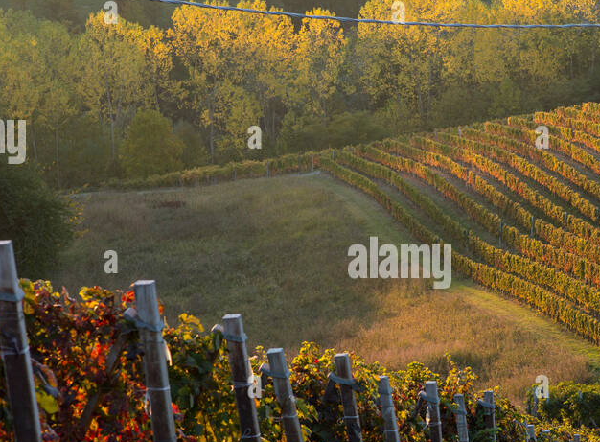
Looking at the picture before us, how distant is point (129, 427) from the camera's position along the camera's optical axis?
21.5 ft

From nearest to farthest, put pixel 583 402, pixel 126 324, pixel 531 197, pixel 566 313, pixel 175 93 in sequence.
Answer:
pixel 126 324 < pixel 583 402 < pixel 566 313 < pixel 531 197 < pixel 175 93

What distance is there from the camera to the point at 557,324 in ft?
122

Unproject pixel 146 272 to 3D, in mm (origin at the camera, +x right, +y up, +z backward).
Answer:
(-6465, -2215, -45559)

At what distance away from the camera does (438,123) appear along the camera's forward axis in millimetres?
77100

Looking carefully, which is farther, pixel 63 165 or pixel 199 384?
pixel 63 165

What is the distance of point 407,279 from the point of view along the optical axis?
44685 millimetres

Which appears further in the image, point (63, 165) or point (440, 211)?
point (63, 165)

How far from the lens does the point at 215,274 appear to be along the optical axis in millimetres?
45753

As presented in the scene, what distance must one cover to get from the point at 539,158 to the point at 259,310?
67.1 feet

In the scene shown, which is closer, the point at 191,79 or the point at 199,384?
the point at 199,384

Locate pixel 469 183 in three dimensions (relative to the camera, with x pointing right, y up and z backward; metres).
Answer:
(8.55, 1.91, -53.39)

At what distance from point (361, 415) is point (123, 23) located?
74.3 m

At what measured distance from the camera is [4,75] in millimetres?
66751

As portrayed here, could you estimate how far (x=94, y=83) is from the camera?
7553cm

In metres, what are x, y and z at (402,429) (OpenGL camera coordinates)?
(1.01, -2.06, -10.34)

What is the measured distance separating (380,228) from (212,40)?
33588mm

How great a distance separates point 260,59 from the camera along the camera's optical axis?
79.4 metres

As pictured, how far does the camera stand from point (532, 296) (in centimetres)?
3962

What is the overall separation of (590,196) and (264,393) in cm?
4304

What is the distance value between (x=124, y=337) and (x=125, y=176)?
6355 centimetres

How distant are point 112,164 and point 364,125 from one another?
17732 millimetres

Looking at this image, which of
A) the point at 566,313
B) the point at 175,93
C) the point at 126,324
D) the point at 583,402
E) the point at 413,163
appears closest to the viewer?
the point at 126,324
